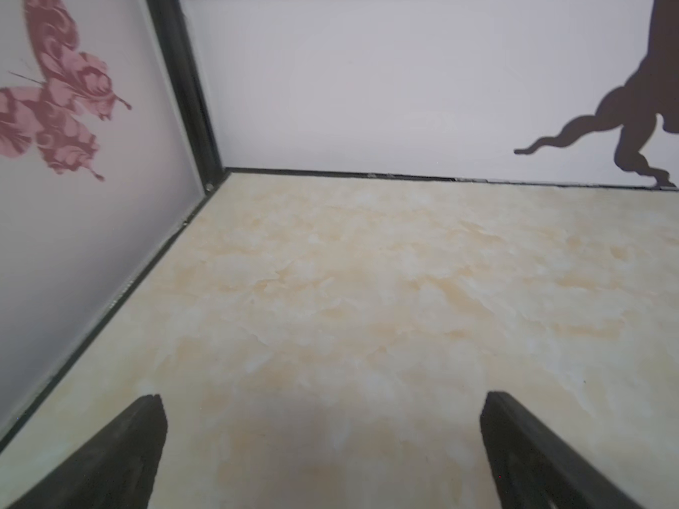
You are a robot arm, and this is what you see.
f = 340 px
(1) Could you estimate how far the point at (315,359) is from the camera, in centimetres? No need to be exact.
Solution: 28
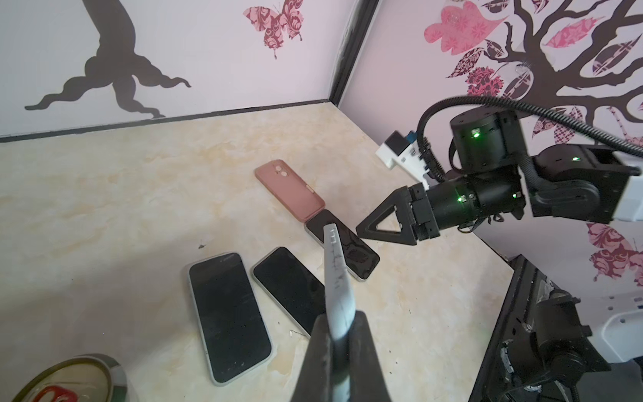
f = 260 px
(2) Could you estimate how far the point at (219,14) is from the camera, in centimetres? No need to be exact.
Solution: 53
